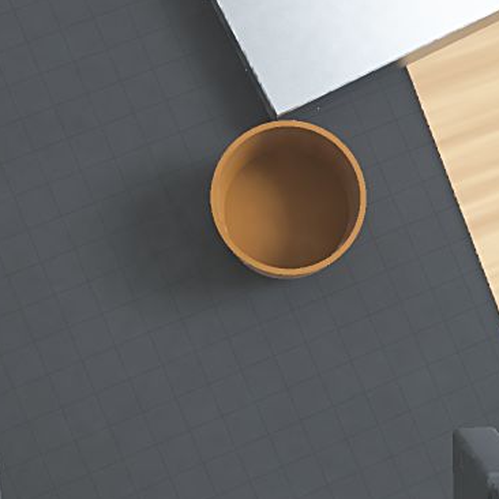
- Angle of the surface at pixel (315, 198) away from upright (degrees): 90
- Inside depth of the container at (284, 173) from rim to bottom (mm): 21
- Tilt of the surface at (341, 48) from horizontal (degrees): 0
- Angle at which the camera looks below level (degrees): 83
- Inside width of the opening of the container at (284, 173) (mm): 41
